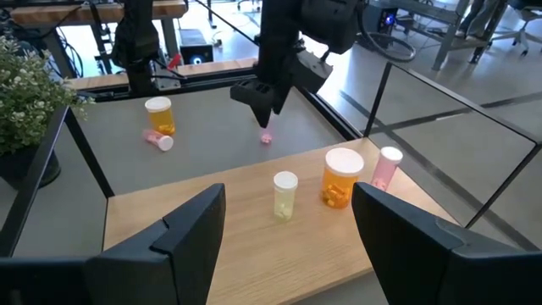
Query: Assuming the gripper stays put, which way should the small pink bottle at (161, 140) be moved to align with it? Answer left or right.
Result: Right.
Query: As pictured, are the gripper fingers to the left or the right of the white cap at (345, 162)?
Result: Left.
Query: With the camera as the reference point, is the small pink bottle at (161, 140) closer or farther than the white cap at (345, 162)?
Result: Farther.
